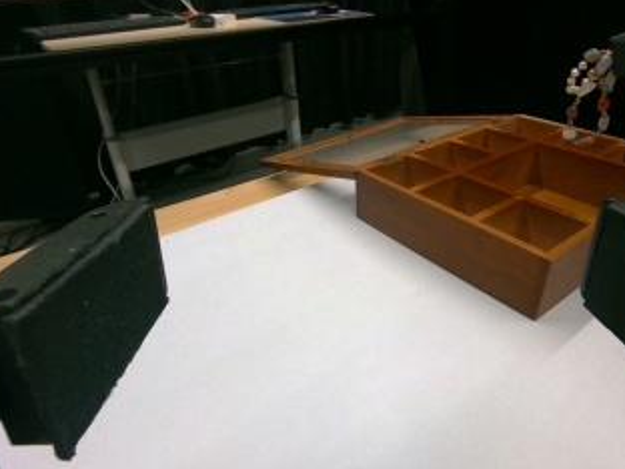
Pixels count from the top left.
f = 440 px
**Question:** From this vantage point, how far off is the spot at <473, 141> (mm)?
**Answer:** roughly 470 mm

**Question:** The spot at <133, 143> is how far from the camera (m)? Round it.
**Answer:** roughly 1.68 m

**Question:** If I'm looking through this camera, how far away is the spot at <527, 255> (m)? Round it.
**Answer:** roughly 0.27 m

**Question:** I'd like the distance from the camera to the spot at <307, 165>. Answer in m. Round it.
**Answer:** roughly 0.48 m

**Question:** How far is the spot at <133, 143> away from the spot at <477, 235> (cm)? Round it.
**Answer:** roughly 162 cm

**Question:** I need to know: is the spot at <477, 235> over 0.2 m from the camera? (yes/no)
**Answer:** yes

